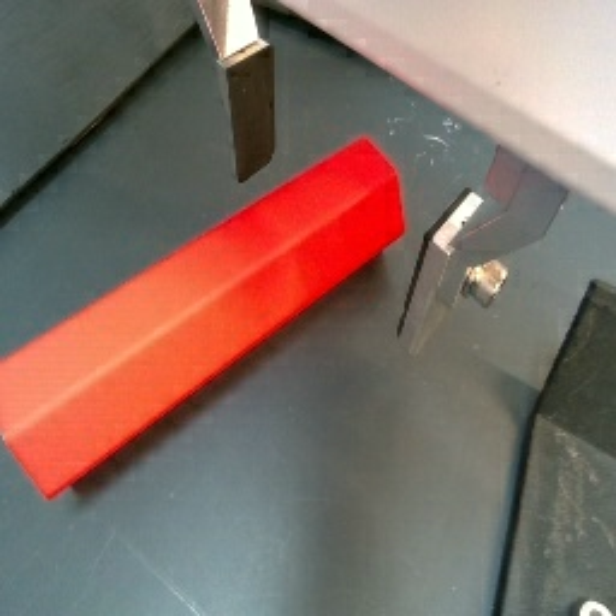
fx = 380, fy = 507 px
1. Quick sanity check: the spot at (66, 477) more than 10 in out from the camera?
No.
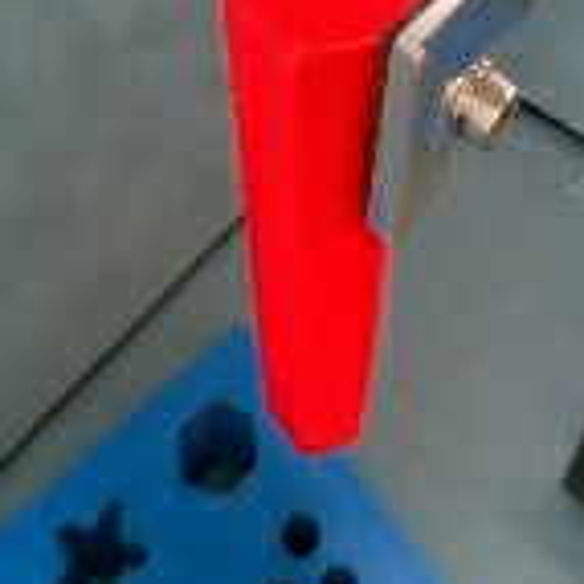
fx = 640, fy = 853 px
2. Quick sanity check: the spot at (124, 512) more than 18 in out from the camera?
No.
